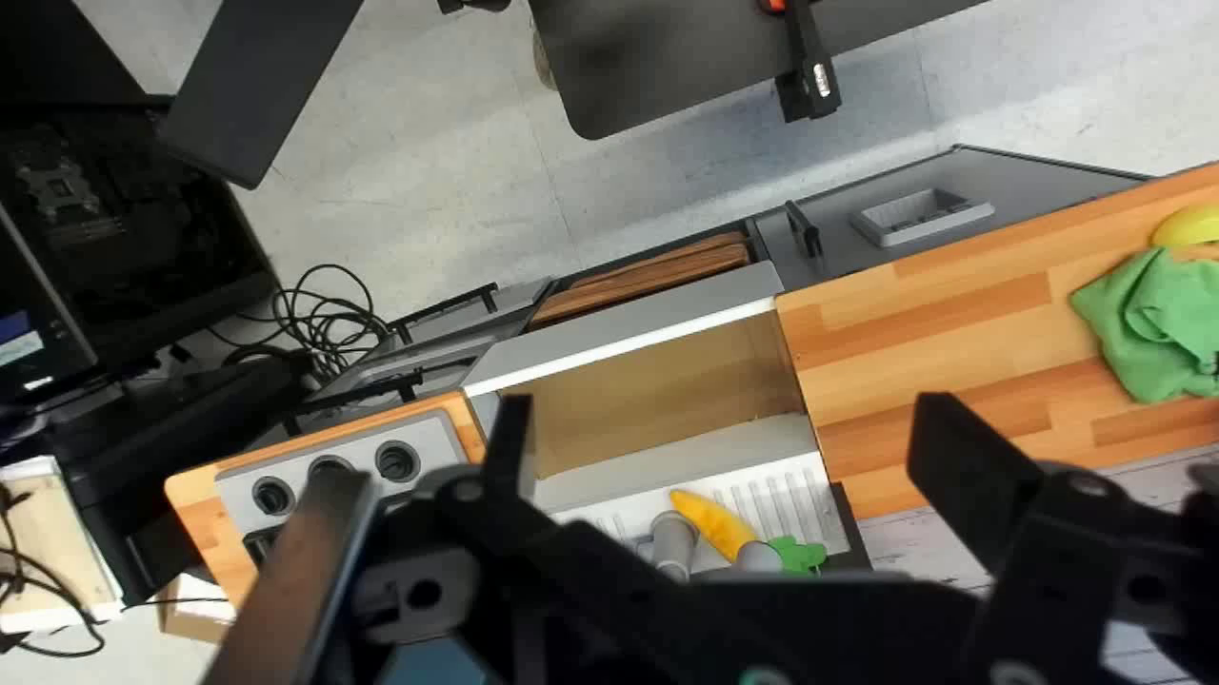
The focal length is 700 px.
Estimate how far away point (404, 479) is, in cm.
79.2
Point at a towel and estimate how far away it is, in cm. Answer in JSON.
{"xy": [1149, 305], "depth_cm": 56.6}
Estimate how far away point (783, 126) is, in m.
1.17
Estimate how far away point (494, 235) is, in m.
1.31
